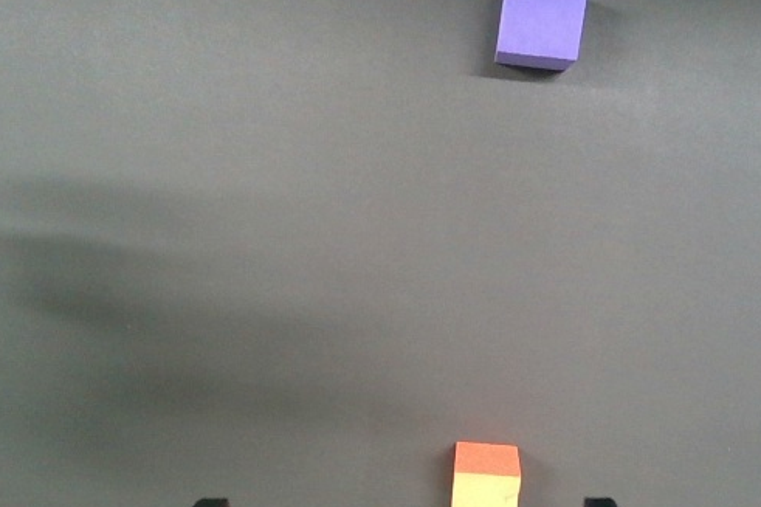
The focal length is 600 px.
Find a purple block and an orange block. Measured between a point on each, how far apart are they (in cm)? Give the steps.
Purple block: pixel (541, 17), depth: about 45.5 cm
Orange block: pixel (484, 489), depth: about 54.4 cm
Gap across the image: about 38.7 cm
Depth gap = 54.4 - 45.5 = 8.9 cm
Distance = sqrt(gap across the image^2 + depth gap^2) = sqrt(38.7^2 + 8.9^2) = 39.7 cm
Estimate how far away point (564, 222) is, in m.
0.54
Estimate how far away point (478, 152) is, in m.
0.53
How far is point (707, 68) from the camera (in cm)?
50.3
